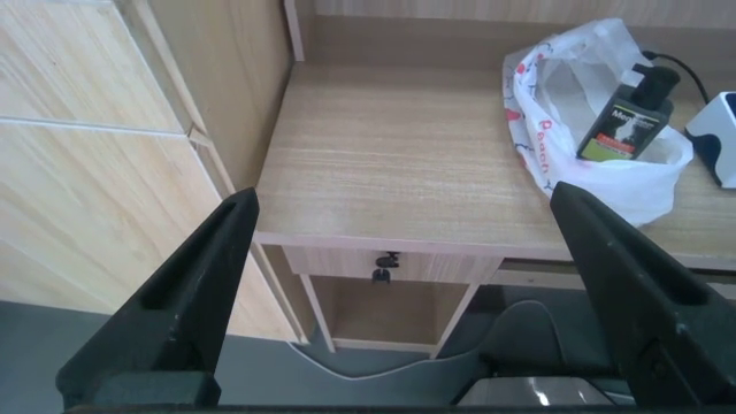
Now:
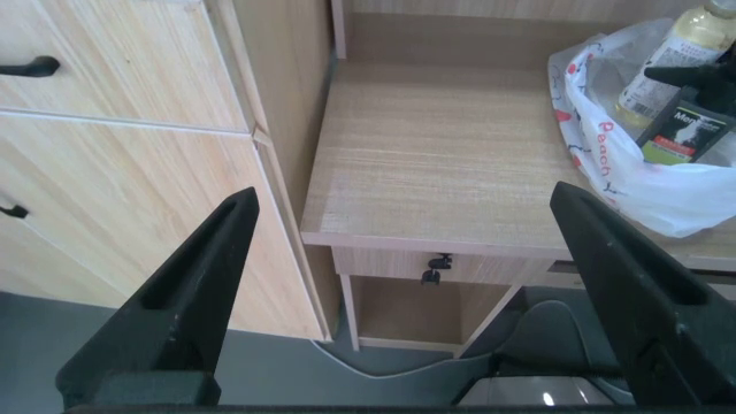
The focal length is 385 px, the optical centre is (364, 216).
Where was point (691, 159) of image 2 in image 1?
[632, 156]
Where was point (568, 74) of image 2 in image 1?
[517, 74]
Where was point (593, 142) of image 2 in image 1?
[535, 140]
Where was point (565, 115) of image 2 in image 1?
[514, 114]
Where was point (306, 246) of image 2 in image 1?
[263, 246]
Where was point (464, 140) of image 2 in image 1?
[414, 140]
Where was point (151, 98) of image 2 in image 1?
[84, 100]
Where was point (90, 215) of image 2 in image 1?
[47, 218]
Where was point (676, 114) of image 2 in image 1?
[613, 112]
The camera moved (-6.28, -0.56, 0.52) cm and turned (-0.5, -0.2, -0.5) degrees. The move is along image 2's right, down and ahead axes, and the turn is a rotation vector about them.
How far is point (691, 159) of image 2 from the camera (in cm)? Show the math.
In image 1: (632, 156)
Lens distortion: small
Corrected for the turn = (632, 156) rotated by (0.5, 0.2, 0.5) degrees = (635, 155)
Shift in x = 635 − 691 = -56 px
Pixels from centre = 635 − 364 = 271 px
Depth = (focal length × move right − pixels from centre × move ahead) / shift = (385 × (-6.28) − 271 × 0.52) / (-56) = (-2417.8 − 140.92) / (-56) = -2558.72 / (-56) = 45.7 cm
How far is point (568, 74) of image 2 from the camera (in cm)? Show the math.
In image 1: (517, 74)
Lens distortion: small
Corrected for the turn = (517, 74) rotated by (0.5, 0.2, 0.5) degrees = (520, 71)
Shift in x = 520 − 568 = -48 px
Pixels from centre = 520 − 364 = 156 px
Depth = (focal length × move right − pixels from centre × move ahead) / shift = (385 × (-6.28) − 156 × 0.52) / (-48) = (-2417.8 − 81.12) / (-48) = -2498.92 / (-48) = 52.1 cm
